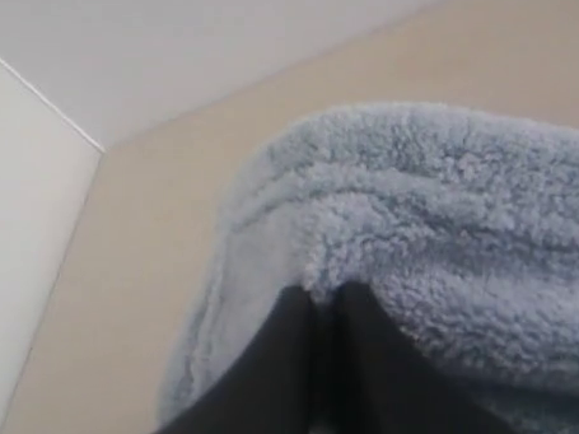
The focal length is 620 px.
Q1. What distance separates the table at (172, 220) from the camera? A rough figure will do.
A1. 62 cm

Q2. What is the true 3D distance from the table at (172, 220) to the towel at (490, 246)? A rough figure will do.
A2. 52 cm

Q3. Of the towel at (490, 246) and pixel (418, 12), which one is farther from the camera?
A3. pixel (418, 12)

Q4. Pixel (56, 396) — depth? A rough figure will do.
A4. 55 cm

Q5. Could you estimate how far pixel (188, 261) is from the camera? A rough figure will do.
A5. 56 cm

